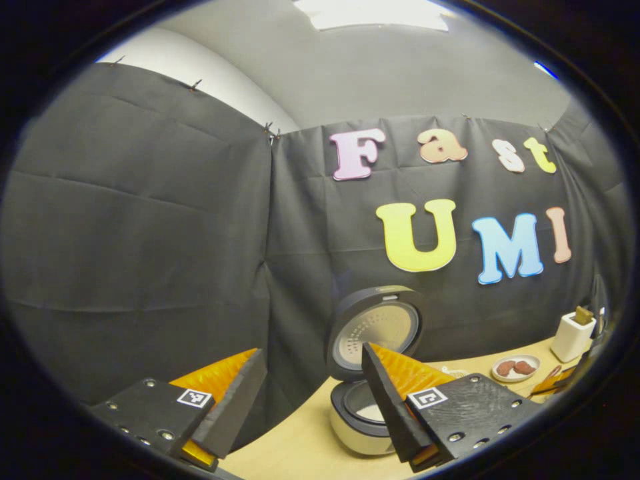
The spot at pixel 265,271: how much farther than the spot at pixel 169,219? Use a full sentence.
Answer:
How much farther the spot at pixel 265,271 is than the spot at pixel 169,219 from the camera: 40.5 cm.
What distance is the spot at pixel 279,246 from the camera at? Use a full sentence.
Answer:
The z-distance from the camera to the spot at pixel 279,246 is 104.2 cm.
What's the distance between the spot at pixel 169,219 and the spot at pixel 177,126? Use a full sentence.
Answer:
Between the spot at pixel 169,219 and the spot at pixel 177,126, the distance is 49.7 cm.
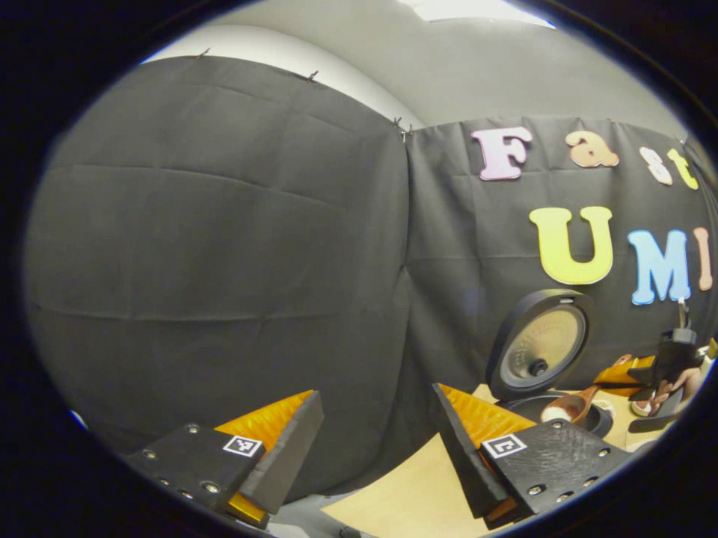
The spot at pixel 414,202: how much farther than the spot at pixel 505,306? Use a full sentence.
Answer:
How much farther the spot at pixel 414,202 is than the spot at pixel 505,306 from the camera: 32.3 cm.
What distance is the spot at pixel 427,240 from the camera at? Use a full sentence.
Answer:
The z-distance from the camera to the spot at pixel 427,240 is 103.1 cm.
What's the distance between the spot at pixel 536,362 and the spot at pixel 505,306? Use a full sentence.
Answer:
Between the spot at pixel 536,362 and the spot at pixel 505,306, the distance is 44.3 cm.
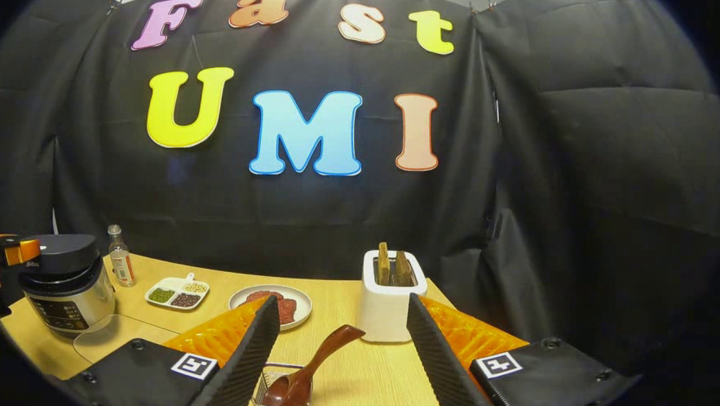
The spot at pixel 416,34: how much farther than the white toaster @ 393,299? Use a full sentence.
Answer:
How much farther the spot at pixel 416,34 is than the white toaster @ 393,299 from the camera: 39.8 cm.
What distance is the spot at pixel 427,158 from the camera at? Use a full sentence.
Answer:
The z-distance from the camera to the spot at pixel 427,158 is 86.2 cm.
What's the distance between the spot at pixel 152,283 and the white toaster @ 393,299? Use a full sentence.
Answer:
Between the spot at pixel 152,283 and the white toaster @ 393,299, the distance is 65.8 cm.
